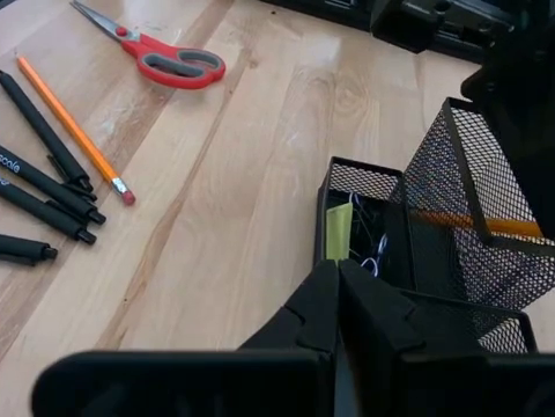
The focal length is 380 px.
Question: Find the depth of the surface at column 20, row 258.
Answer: 208 mm

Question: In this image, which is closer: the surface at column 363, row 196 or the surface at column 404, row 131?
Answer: The surface at column 363, row 196

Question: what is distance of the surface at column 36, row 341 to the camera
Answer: 186 mm

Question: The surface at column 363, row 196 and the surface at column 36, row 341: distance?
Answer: 211 mm

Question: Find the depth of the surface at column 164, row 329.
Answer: 199 mm

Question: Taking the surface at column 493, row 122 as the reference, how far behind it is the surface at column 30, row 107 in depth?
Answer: 113 mm

